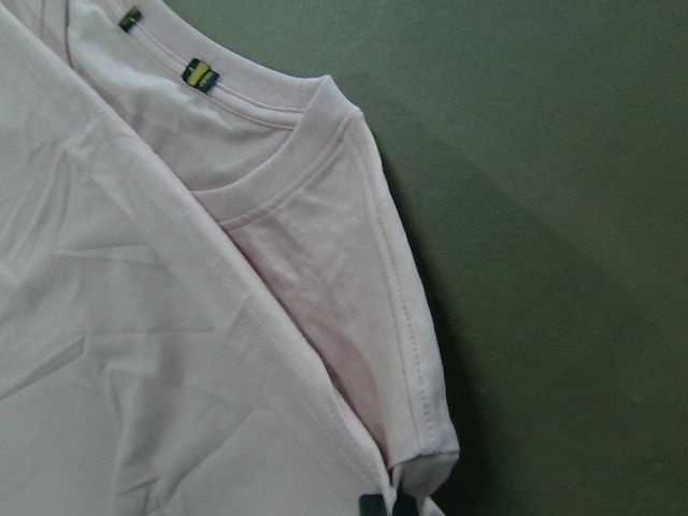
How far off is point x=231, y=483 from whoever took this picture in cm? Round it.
Roughly 22 cm
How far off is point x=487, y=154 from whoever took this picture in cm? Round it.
Roughly 20 cm
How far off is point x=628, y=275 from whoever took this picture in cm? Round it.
Roughly 19 cm
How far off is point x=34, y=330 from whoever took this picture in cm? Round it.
Roughly 26 cm
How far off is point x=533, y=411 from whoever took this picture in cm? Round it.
Roughly 20 cm
